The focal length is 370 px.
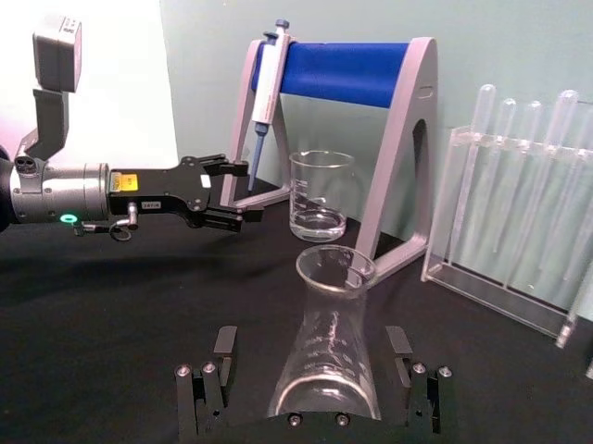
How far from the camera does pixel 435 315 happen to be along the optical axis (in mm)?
390

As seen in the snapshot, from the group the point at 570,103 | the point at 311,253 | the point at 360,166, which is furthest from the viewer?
the point at 360,166

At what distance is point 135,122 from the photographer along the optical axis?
3.329 ft

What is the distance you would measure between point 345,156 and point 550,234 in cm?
27.5

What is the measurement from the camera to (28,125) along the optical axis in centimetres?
87.9

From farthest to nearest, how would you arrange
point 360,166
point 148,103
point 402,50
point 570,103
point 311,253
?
point 148,103, point 360,166, point 402,50, point 570,103, point 311,253

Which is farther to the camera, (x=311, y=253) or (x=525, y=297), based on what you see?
(x=525, y=297)

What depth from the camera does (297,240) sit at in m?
0.538

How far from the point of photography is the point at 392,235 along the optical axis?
22.34 inches

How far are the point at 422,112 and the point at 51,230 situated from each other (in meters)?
0.541

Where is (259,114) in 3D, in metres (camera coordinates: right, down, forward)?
(-0.047, -0.149, 0.503)

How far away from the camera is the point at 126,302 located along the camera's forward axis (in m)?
0.399

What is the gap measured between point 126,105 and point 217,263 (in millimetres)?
723

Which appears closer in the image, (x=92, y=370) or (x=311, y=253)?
(x=311, y=253)

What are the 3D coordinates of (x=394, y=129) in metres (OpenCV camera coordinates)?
(0.104, -0.097, 0.380)

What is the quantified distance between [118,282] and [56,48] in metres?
0.272

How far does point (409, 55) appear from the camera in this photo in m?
0.366

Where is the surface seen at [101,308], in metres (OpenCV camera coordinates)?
(-0.206, 0.092, 0.387)

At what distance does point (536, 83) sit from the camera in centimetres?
37.0

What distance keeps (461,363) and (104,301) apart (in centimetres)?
37.0

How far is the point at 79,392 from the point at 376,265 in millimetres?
331

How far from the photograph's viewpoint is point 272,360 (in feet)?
1.073

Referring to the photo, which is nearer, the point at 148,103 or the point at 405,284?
the point at 405,284
